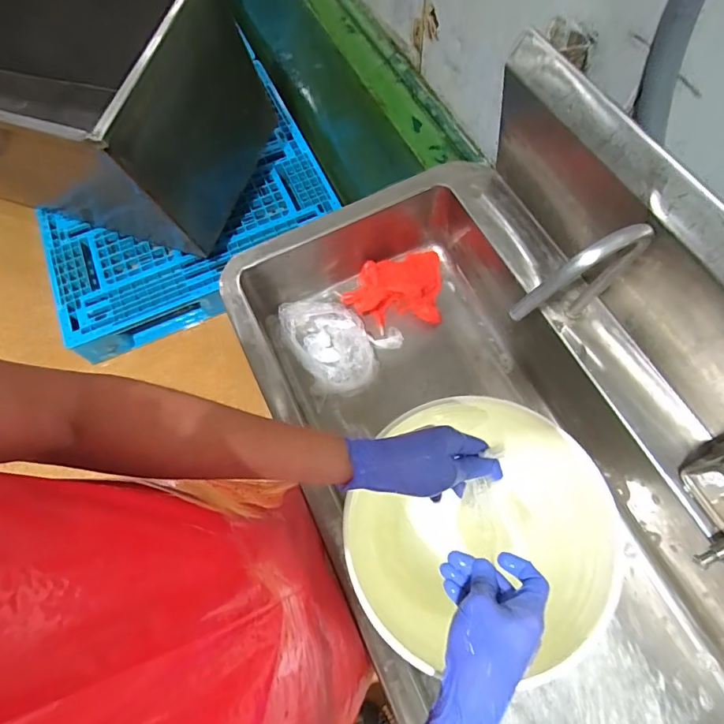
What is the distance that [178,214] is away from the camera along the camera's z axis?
4.755ft

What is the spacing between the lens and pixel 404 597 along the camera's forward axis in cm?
73.6

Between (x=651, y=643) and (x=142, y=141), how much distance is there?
58.86 inches

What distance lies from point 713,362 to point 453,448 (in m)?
0.364

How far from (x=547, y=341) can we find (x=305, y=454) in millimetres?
649

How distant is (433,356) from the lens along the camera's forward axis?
918 millimetres

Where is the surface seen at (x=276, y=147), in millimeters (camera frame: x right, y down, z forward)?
(-364, -915, 1921)

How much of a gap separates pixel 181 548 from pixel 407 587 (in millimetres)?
539

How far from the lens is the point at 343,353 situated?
2.935 feet

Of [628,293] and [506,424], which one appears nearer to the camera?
[506,424]

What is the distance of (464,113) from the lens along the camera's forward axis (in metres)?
1.100

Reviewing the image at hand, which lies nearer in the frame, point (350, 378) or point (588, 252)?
point (588, 252)

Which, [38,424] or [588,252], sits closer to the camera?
[38,424]

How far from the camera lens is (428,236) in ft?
3.196

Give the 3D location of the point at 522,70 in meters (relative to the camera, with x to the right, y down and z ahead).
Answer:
(0.223, -0.404, 0.625)

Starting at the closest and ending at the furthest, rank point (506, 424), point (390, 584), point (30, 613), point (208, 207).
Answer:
point (30, 613)
point (506, 424)
point (390, 584)
point (208, 207)

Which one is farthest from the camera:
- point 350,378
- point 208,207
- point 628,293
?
point 208,207

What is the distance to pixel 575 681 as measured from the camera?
27.10 inches

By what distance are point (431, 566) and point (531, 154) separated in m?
0.701

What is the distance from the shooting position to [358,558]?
0.765m

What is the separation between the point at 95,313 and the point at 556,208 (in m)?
1.581

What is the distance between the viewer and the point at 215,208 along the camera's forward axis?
147.3 centimetres

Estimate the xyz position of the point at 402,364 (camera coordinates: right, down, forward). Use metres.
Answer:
(0.083, 0.006, 0.920)
